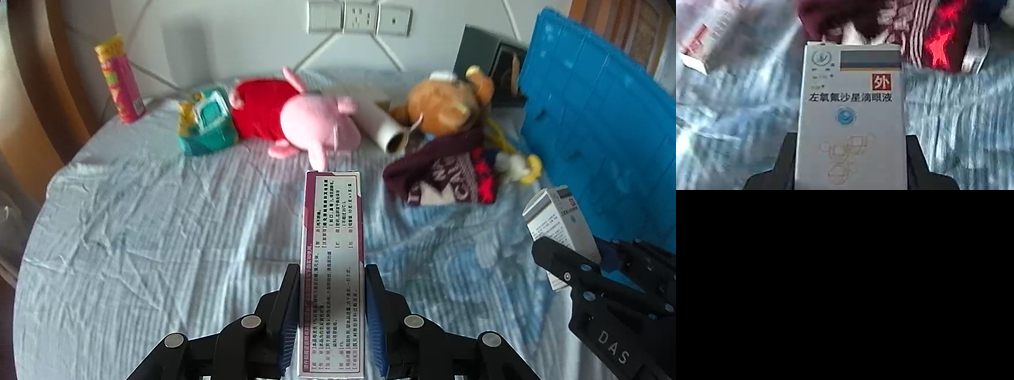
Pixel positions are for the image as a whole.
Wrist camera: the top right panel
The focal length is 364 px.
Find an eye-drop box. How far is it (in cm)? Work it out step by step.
Position in the image: (852, 144)
Opposite edges: (797, 143), (906, 147)
Span in the image = √((906 - 797)² + (147 - 143)²) = 109 px
Actual span ≈ 3.0 cm
Depth = focal length · actual span / span in the image = 364 · 3.0 / 109 = 10.0 cm
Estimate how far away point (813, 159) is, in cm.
9.4
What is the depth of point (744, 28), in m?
0.335
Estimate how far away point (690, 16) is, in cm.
34.6
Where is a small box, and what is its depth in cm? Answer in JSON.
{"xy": [712, 40], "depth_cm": 30.8}
